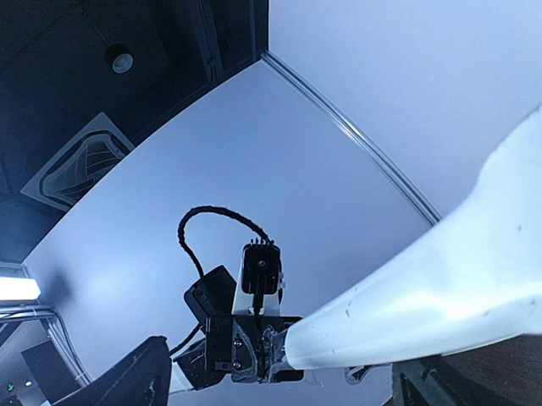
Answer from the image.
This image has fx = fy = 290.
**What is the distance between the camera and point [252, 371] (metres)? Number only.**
0.193

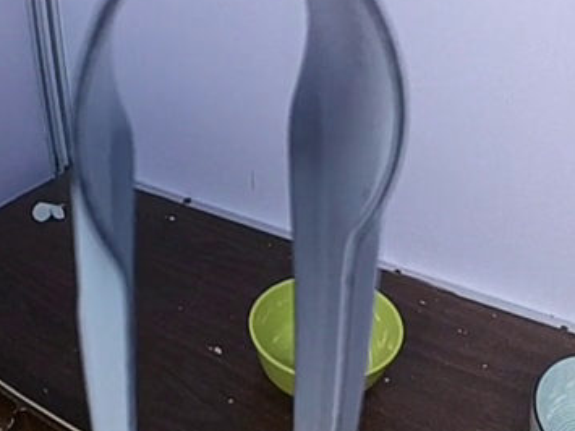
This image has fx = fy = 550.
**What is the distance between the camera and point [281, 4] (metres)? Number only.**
0.504

